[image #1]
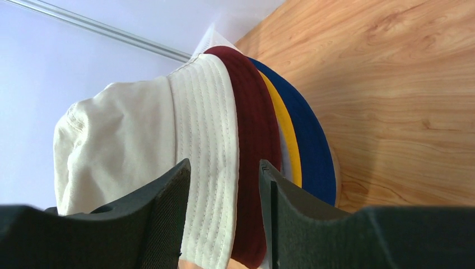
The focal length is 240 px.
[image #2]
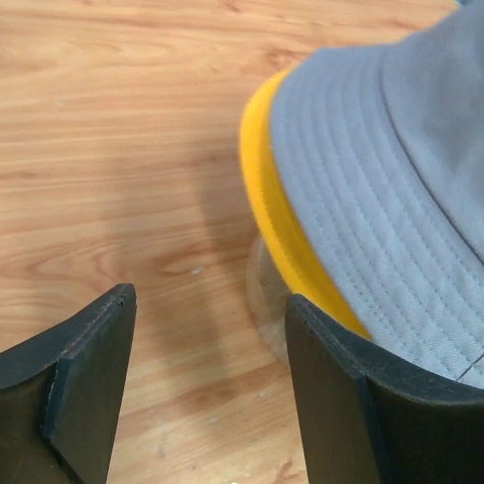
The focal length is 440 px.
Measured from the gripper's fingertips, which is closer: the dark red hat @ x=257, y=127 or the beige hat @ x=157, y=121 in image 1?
The dark red hat
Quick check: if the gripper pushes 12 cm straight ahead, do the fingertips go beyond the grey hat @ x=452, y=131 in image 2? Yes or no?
Yes
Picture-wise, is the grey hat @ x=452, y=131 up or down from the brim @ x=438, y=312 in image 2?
Up
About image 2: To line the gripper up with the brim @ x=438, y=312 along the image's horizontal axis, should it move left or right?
Right
